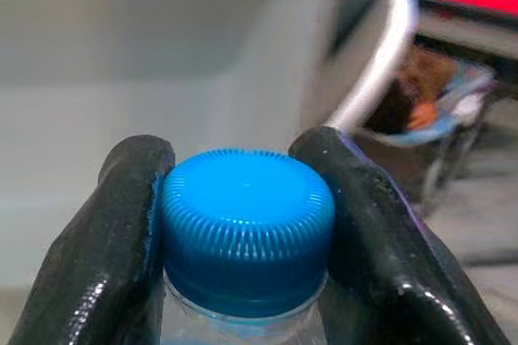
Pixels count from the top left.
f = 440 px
Q: the blue cap located at x=247, y=224 how wide
Report lengths in mm.
A: 27
Q: How far away from the viewer does the blue cap located at x=247, y=224 sit? Report lengths in mm.
A: 66
